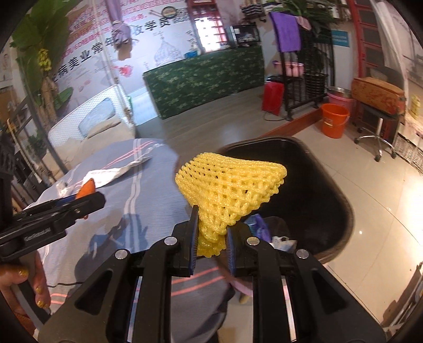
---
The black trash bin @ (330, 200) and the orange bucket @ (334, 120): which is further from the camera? The orange bucket
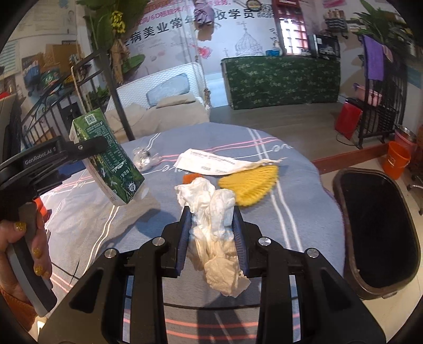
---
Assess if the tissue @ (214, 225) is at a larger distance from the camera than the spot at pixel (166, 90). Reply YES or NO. NO
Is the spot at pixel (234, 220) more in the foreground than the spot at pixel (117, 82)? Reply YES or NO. YES
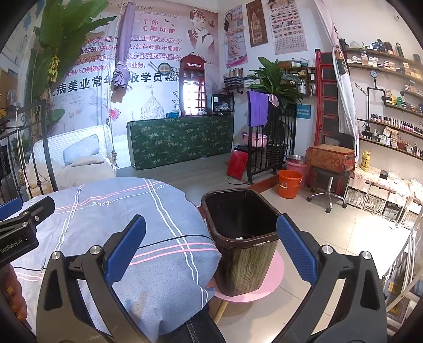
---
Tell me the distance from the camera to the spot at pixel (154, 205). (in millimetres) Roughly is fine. 441 millimeters
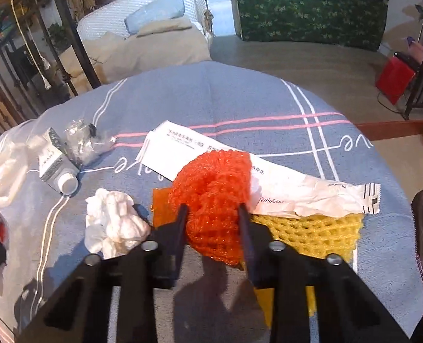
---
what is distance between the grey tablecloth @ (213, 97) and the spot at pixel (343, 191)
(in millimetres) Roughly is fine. 202 millimeters
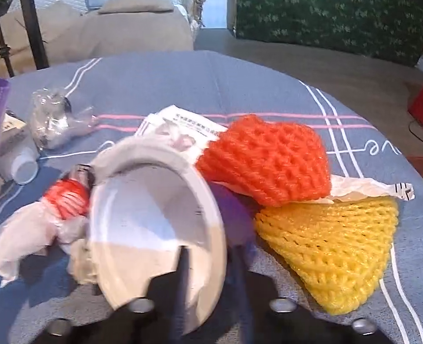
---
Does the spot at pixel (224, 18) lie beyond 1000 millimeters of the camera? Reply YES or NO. YES
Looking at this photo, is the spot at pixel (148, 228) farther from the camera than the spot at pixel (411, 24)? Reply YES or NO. NO
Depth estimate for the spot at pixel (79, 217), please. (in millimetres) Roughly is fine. 135 millimeters
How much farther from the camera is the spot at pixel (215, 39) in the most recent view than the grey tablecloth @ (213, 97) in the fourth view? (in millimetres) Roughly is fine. 1689 millimeters
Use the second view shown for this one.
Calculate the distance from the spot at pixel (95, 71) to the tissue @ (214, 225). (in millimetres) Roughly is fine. 3031 millimeters
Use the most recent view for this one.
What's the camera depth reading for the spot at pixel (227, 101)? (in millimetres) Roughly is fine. 287 millimeters
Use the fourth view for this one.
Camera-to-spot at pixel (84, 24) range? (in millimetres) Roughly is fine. 1067 millimeters
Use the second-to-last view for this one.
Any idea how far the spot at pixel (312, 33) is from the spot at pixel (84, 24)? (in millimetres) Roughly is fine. 2231 millimeters
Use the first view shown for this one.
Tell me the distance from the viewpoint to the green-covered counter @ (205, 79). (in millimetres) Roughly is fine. 2047 millimeters
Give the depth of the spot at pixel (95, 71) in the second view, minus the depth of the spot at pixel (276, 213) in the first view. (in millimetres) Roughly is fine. 1238 millimeters
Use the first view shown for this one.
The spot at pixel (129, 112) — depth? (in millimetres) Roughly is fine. 1214 millimeters
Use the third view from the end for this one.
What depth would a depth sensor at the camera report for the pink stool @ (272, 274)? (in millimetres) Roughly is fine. 521 millimeters
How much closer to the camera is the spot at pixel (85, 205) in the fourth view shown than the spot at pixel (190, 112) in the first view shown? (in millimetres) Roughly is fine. 1901 millimeters
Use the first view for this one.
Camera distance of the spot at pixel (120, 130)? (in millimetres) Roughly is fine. 1216 millimeters
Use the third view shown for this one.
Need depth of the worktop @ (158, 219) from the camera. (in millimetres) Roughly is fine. 359 millimeters
